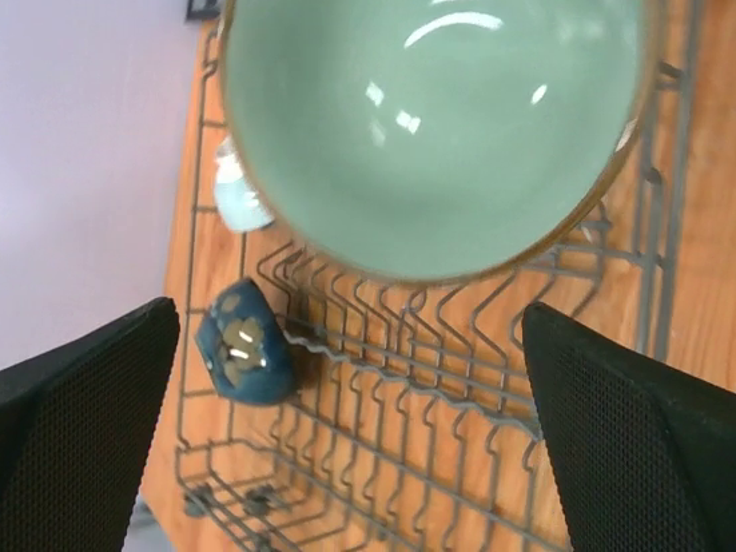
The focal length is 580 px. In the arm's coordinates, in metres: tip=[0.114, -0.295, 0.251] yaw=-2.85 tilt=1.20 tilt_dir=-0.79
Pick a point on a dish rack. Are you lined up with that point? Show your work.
Dish rack: pixel (393, 461)
Spot straight below the gripper: (701, 305)
Offset right in the picture ≈ -0.230 m
Offset up in the picture ≈ -0.133 m
Picture right, in the arm's axes = (cos(yaw), sin(yaw)) = (cos(-2.85), sin(-2.85)) = (-0.958, -0.287)
Picture up, in the arm's axes = (-sin(yaw), cos(yaw)) = (0.287, -0.958)
Move = offset right × picture right + offset up × picture up = -0.230 × (-0.958, -0.287) + (-0.133) × (0.287, -0.958) = (0.182, 0.193) m
Target = tip + move = (0.114, -0.295) + (0.182, 0.193) = (0.296, -0.102) m
Length of the move = √(0.182² + 0.193²) = 0.265 m
Lined up (within 0.02 m)? 0.265 ≥ 0.02, so no
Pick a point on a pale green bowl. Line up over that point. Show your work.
Pale green bowl: pixel (441, 60)
Spot straight below the gripper: (701, 305)
Offset right in the picture ≈ 0.001 m
Offset up in the picture ≈ 0.075 m
Picture right, in the arm's axes = (cos(yaw), sin(yaw)) = (cos(-2.85), sin(-2.85)) = (-0.958, -0.287)
Picture up, in the arm's axes = (-sin(yaw), cos(yaw)) = (0.287, -0.958)
Move = offset right × picture right + offset up × picture up = 0.001 × (-0.958, -0.287) + 0.075 × (0.287, -0.958) = (0.021, -0.072) m
Target = tip + move = (0.114, -0.295) + (0.021, -0.072) = (0.135, -0.367) m
Length of the move = √(0.021² + (-0.072)²) = 0.075 m
Already lined up (within 0.02 m)? 0.075 ≥ 0.02, so no
